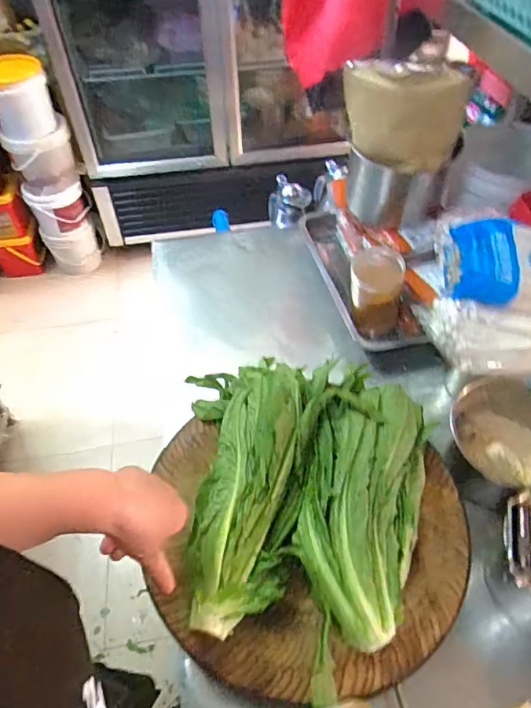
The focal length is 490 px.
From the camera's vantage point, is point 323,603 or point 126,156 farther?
point 126,156

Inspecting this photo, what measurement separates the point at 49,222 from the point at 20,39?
0.616 m

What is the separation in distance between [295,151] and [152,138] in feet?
1.859

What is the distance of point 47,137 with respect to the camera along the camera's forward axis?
1720mm

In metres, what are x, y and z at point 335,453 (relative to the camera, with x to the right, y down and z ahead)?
(0.085, 0.122, 0.599)

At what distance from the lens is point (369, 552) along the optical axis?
1.672ft

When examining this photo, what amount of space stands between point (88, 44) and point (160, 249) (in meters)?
1.196

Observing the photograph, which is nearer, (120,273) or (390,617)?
(390,617)

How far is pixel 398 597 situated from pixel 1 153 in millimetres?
1903

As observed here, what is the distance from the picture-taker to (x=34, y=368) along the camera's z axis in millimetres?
2028

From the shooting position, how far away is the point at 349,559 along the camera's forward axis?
1.661 ft

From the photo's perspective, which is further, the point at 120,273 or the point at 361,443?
the point at 120,273

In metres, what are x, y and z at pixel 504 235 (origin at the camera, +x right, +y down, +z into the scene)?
(0.300, -0.148, 0.612)

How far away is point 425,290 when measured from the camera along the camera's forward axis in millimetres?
846

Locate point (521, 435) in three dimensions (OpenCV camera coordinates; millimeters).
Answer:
(372, 118, 709)

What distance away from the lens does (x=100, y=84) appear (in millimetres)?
1798

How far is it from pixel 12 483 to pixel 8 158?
172.9 cm

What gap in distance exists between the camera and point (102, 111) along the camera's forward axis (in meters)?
1.831

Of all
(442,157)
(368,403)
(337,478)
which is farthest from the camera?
(442,157)

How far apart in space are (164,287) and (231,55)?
0.980 meters

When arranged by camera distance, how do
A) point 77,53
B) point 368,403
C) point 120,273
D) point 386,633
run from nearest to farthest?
point 386,633
point 368,403
point 77,53
point 120,273

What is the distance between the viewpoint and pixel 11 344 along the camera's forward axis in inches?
79.42

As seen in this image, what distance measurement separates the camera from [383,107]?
73.2 centimetres
